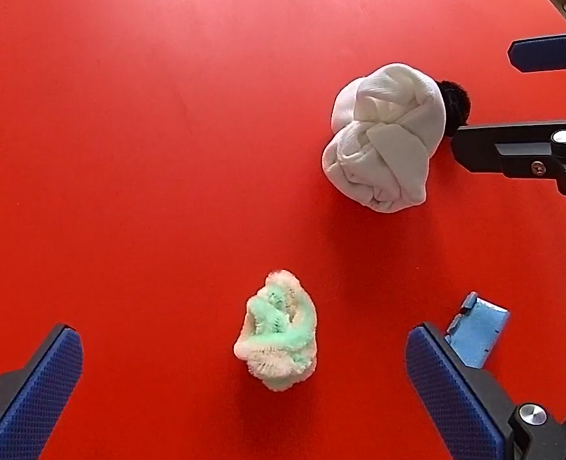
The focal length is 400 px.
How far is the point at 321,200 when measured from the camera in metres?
0.160

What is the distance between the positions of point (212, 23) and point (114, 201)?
0.106m

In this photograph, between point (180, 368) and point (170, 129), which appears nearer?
point (180, 368)

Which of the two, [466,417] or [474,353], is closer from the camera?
[466,417]

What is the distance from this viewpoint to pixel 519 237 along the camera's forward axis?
0.571ft

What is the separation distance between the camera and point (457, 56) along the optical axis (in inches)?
8.20

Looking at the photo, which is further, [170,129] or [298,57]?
[298,57]

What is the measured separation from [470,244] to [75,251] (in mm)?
164

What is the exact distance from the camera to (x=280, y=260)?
149mm

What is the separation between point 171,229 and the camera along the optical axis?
14.5cm

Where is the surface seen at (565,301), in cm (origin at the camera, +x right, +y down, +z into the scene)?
(14.7, 3.7, 16.8)

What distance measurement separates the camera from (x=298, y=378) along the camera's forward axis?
12.3cm

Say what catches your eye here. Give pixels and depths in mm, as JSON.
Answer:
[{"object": "white cloth ball", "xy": [386, 137], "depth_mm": 135}, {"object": "small blue packet", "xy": [478, 326], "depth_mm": 144}, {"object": "red table", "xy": [142, 38], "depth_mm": 173}]

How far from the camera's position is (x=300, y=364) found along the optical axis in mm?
120

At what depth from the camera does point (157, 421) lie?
12.2 centimetres

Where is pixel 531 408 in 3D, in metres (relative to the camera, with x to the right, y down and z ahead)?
(0.056, 0.039, 0.071)

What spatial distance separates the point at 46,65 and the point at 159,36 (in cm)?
5.9

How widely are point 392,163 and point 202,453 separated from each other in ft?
0.395
